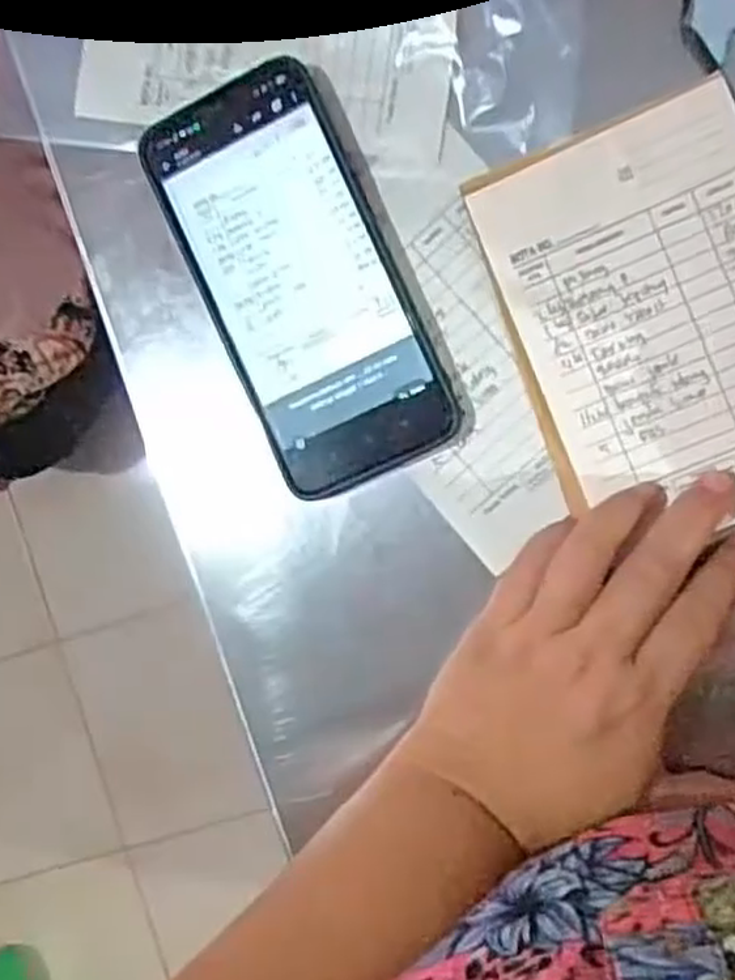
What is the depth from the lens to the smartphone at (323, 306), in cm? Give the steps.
Opposite edges: (220, 87), (391, 471)
Real size across the view ≈ 16.9 cm
Size in the image = √((391 − 220)² + (471 − 87)²) = 420 px
Focal length ≈ 910 px
Distance = focal length × real size ÷ size in the image = 910 × 16.9 ÷ 420 = 36.6 cm
